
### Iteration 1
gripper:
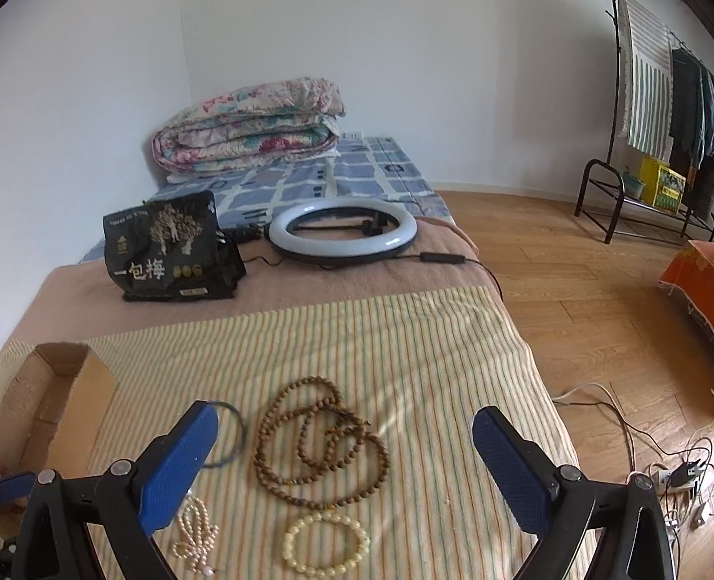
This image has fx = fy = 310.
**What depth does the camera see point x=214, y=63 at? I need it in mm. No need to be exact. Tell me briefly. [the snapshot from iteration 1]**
Approximately 1141 millimeters.

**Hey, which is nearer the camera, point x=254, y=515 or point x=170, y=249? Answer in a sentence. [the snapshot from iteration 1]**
The closer one is point x=254, y=515.


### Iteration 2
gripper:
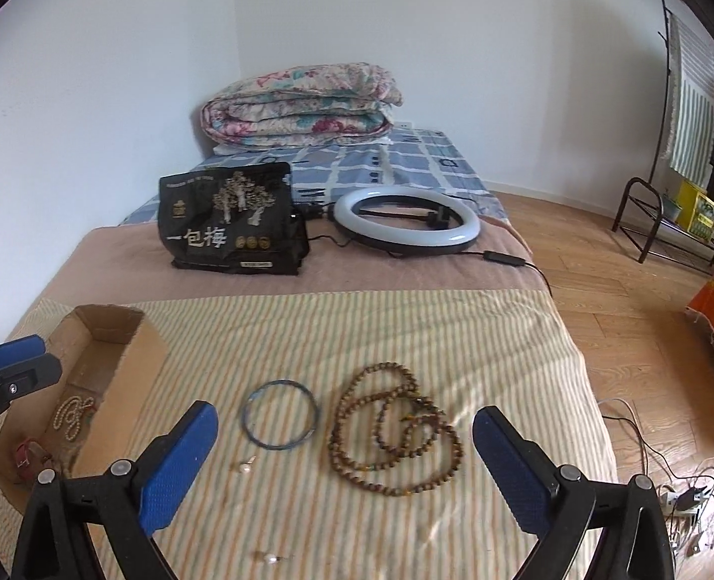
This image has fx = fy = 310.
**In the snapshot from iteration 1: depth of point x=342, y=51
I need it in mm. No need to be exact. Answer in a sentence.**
It's about 1180 millimeters away.

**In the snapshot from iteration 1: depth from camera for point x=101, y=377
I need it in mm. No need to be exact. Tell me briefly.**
Maybe 251 millimeters.

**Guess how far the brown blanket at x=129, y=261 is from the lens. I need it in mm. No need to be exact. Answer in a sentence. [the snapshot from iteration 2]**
I'd estimate 478 millimeters.

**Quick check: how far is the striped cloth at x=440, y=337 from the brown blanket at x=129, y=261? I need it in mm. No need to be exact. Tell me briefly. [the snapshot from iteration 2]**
Approximately 562 millimeters.

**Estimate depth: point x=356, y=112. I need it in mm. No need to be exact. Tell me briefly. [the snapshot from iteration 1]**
Looks like 1388 millimeters.

